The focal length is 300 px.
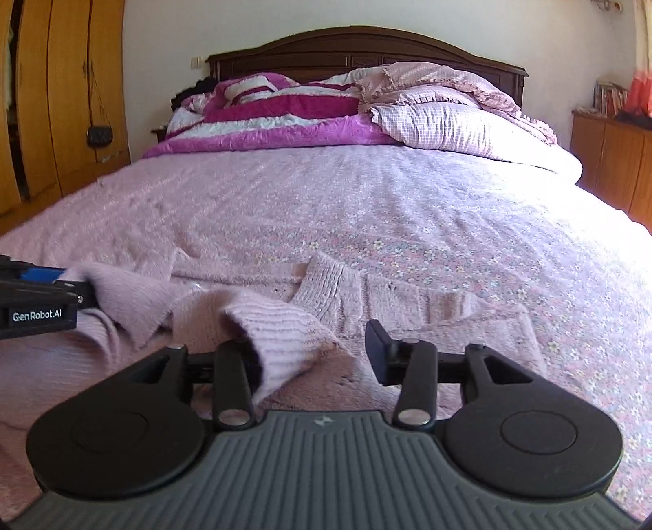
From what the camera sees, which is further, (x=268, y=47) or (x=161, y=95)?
(x=161, y=95)

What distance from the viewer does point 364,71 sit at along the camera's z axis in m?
1.476

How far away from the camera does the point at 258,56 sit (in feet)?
5.532

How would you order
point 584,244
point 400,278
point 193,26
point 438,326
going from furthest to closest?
point 193,26, point 584,244, point 400,278, point 438,326

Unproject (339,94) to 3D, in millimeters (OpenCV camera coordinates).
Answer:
(71, -811, 1396)

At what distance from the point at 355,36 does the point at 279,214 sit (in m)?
1.748

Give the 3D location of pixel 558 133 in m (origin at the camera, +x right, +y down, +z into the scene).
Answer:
(1.700, -0.888, 1.610)

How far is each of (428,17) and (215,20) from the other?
1.471m

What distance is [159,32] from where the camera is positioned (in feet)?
5.420

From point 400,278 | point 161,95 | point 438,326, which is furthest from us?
point 161,95

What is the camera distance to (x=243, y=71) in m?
1.748

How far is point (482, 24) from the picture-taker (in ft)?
4.518

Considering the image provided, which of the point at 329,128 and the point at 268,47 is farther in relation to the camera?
the point at 268,47

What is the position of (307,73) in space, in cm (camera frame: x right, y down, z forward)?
(-11.5, -116.3, 170.5)

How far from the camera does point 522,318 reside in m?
0.198

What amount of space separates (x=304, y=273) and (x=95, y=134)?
8.009 feet

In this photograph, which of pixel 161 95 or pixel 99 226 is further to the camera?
pixel 161 95

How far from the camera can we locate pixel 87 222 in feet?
1.506

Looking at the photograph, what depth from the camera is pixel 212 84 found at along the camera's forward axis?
1.744 meters

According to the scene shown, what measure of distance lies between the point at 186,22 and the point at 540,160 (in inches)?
95.53

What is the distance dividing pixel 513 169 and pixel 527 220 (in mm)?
543

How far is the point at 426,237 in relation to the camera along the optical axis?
14.18 inches

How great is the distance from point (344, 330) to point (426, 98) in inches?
41.55
